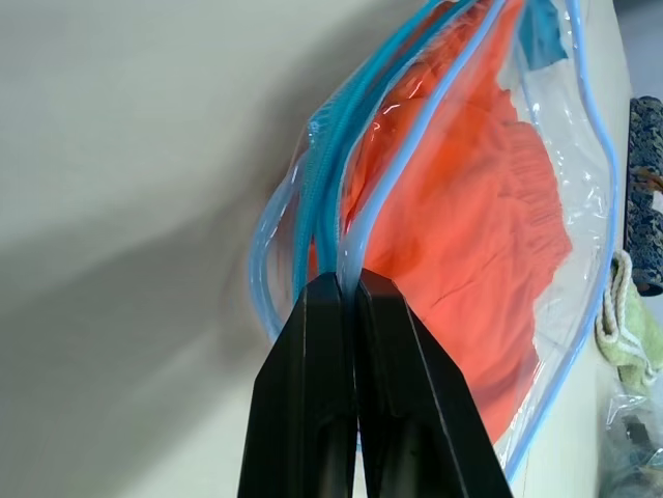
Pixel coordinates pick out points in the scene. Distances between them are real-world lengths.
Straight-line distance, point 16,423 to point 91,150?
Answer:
~0.061 m
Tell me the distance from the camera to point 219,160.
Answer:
~0.120 m
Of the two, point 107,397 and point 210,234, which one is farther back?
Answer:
point 210,234
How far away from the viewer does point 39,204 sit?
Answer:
~0.088 m
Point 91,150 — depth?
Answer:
~0.096 m
